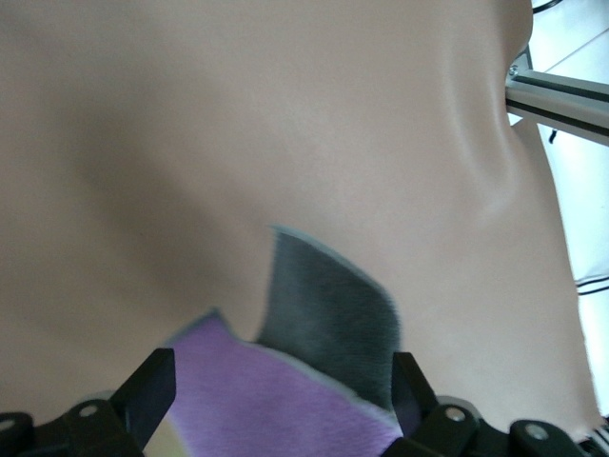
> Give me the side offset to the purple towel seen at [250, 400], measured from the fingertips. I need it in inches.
0.9 left
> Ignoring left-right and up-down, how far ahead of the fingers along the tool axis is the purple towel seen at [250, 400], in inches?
1.6
